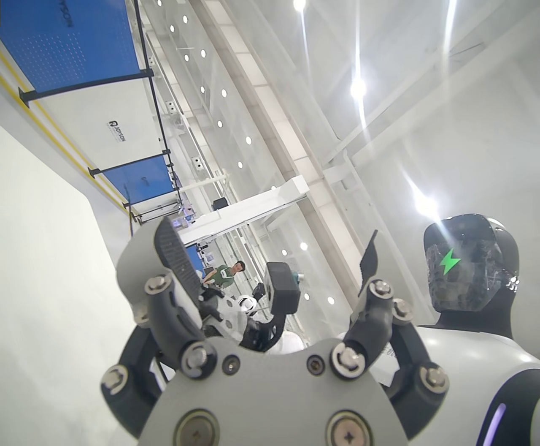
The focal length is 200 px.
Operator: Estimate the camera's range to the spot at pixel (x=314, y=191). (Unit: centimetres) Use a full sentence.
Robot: The camera sees the spot at pixel (x=314, y=191) at a depth of 545.9 cm.
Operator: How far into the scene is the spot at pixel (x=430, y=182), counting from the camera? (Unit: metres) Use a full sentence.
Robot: The range from the camera to the spot at pixel (x=430, y=182) is 3.540 m.
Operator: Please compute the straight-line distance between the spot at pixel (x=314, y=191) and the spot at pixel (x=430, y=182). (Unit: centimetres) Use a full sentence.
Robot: The real-world distance between the spot at pixel (x=314, y=191) and the spot at pixel (x=430, y=182) is approximately 256.6 cm.
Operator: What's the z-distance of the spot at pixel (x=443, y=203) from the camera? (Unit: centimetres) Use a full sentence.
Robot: Relative to the camera, the spot at pixel (x=443, y=203) sits at a depth of 345.2 cm.
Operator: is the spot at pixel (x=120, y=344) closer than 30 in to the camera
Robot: Yes.
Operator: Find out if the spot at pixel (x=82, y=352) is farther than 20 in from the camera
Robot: No.
